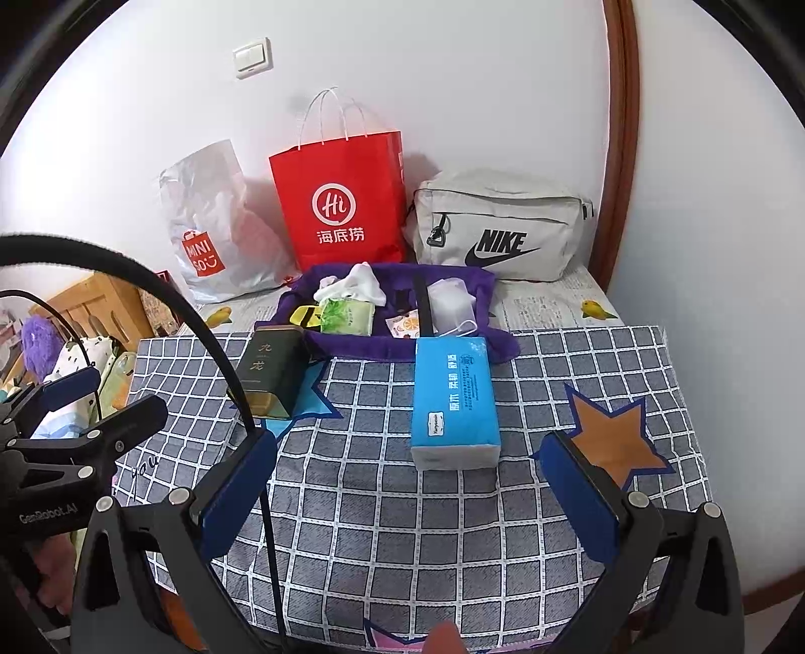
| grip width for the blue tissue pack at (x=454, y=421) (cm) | 8 |
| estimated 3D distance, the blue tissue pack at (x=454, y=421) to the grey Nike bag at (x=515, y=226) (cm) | 40 |
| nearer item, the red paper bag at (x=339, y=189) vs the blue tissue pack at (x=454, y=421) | blue tissue pack |
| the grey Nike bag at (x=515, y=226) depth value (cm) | 52 |
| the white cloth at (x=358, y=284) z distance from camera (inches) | 20 |
